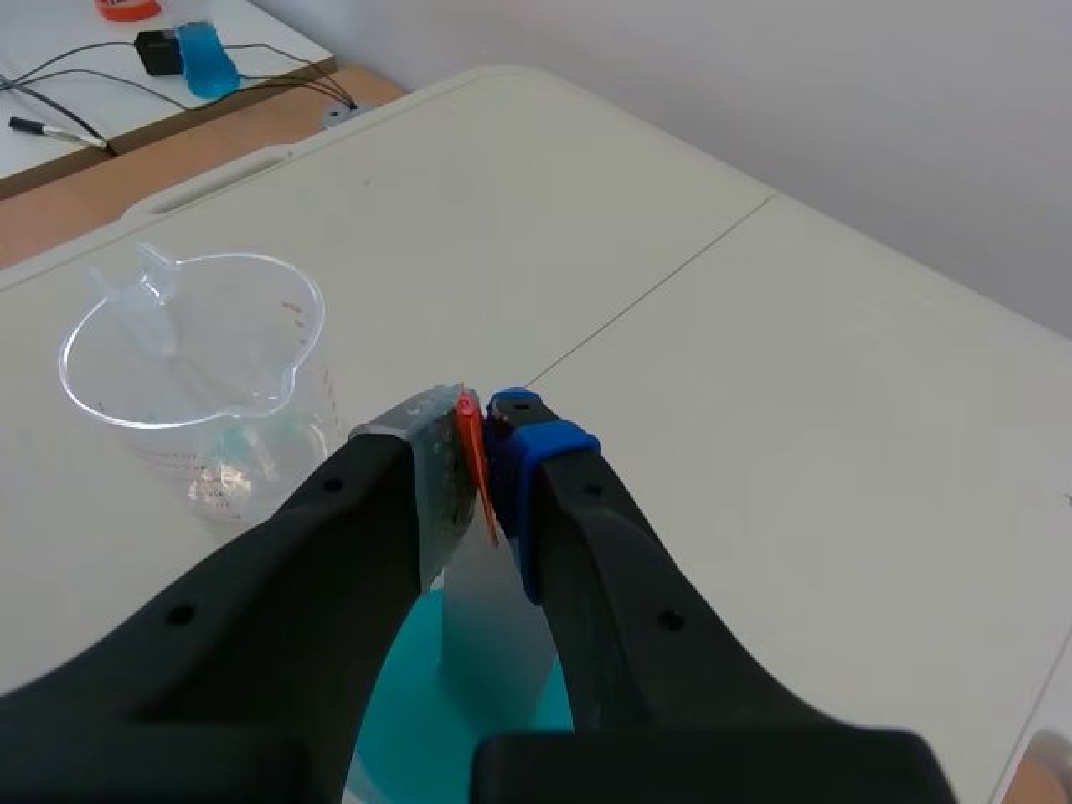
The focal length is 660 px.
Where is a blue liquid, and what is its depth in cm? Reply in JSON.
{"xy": [210, 74], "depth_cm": 87.9}
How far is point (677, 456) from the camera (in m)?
0.323
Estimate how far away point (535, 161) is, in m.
0.467
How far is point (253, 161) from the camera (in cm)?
46.4
